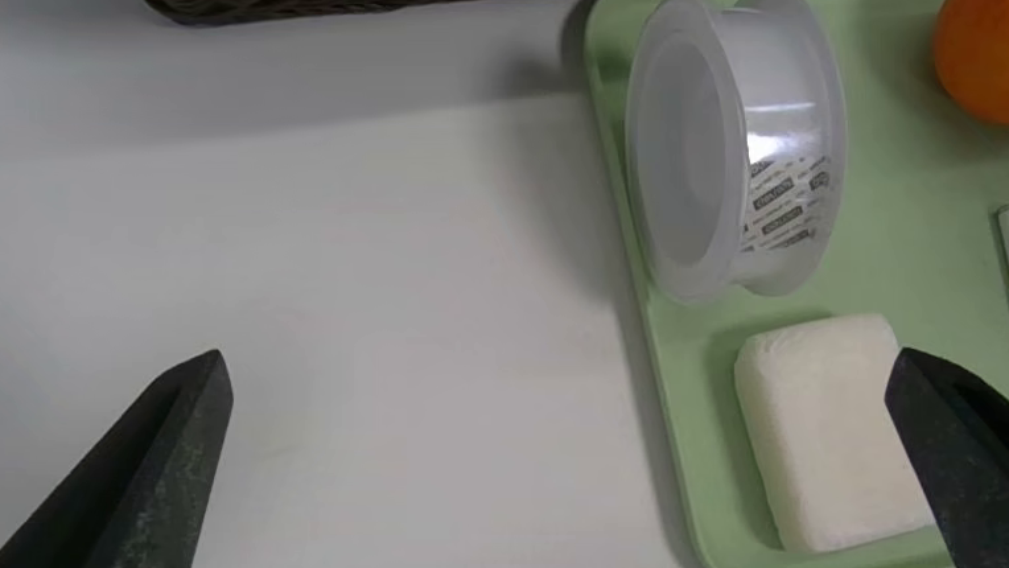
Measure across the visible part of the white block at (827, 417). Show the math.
Actual size ≈ 8.4 cm
Edges: (809, 324), (853, 545)
Size in pixels = √((853 - 809)² + (545 - 324)²) = 225 px
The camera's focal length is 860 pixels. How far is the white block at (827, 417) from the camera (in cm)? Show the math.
Depth = focal length · actual size / size in pixels = 860 · 8.4 / 225 = 32.1 cm
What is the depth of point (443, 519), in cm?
32.6
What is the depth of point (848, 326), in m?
0.324
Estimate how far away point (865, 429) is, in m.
0.317
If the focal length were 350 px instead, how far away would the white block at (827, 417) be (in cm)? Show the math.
Depth = focal length · actual size / size in pixels = 350 · 8.4 / 225 = 13.1 cm
